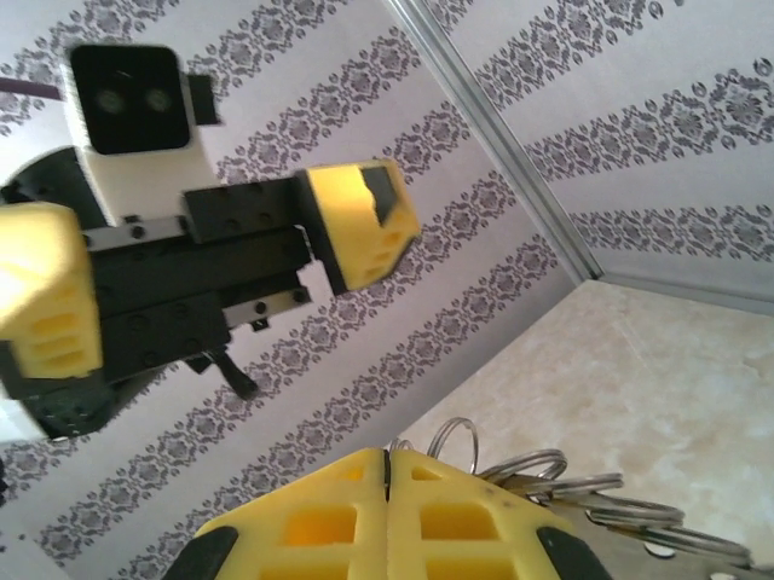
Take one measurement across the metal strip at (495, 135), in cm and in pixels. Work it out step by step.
Real size ≈ 4.4 cm
Opposite edges: (483, 144), (507, 128)
Size in pixels = √((507 - 483)² + (144 - 128)²) = 29 px
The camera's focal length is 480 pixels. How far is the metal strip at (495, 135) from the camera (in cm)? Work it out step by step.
Distance from the camera = focal length × real size / size in pixels = 480 × 4.4 / 29 = 72.8 cm
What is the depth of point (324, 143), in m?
0.738
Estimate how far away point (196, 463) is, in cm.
77.8
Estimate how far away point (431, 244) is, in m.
0.787
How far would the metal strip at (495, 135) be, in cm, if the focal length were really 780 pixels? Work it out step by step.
Distance from the camera = focal length × real size / size in pixels = 780 × 4.4 / 29 = 118.3 cm
